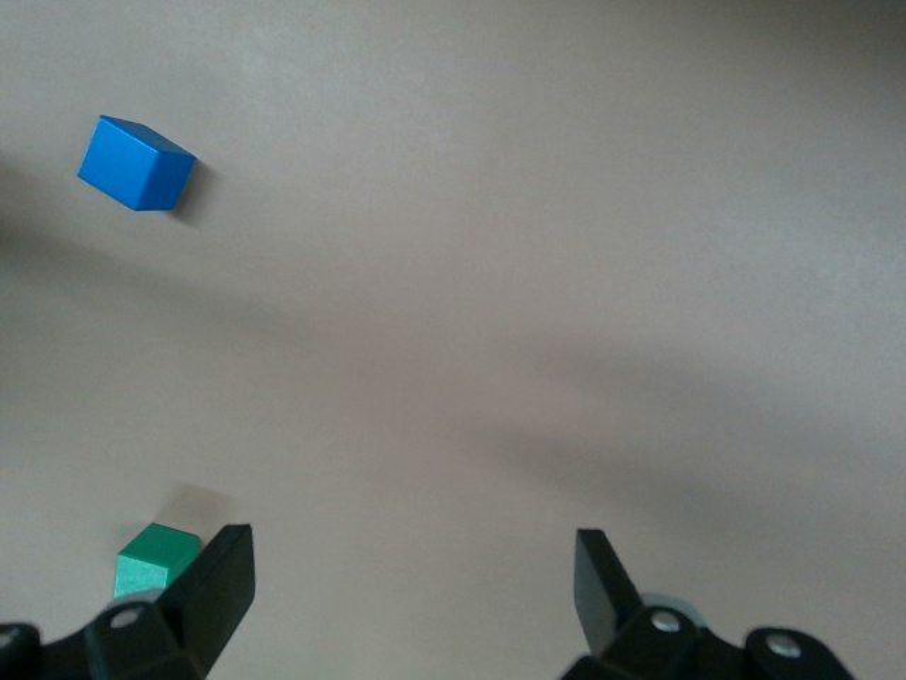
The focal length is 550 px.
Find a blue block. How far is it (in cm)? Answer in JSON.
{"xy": [133, 163], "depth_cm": 39.4}
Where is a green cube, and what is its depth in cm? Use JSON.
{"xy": [159, 553], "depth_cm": 49.2}
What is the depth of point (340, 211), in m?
0.440
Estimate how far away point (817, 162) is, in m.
0.408
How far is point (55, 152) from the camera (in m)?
0.444
